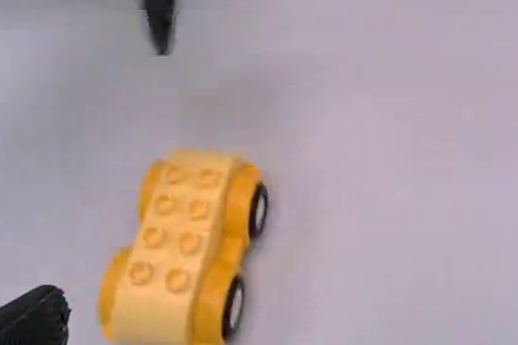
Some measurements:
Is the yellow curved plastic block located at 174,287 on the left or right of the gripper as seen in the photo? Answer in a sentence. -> The yellow curved plastic block located at 174,287 lies to the gripper's left.
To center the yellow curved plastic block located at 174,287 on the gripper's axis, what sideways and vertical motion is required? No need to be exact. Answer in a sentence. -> In the gripper's own frame, pointing the fingers straight at the yellow curved plastic block located at 174,287 calls for a shift of 2 inches left and 3 inches down.
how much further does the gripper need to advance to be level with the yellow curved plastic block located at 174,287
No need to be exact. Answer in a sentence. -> In the gripper's forward direction, the gap from the tips to the yellow curved plastic block located at 174,287 measures 3 inches.
